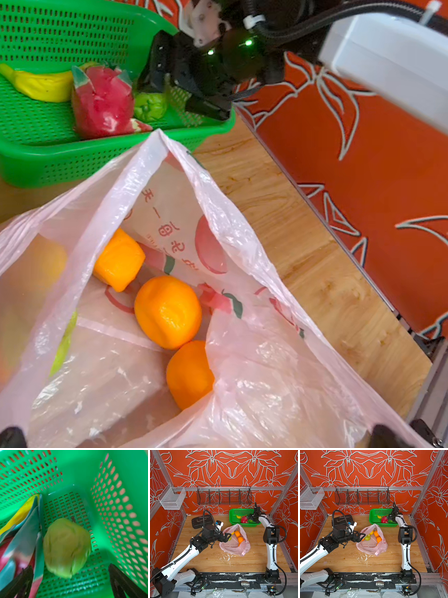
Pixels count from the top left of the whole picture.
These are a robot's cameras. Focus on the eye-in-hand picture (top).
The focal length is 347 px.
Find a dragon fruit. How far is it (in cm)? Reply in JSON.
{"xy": [102, 102], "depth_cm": 45.3}
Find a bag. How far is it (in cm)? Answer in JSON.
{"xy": [254, 431], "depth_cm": 31.1}
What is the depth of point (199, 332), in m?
0.385
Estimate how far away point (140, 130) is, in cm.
49.1
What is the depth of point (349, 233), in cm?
73.7
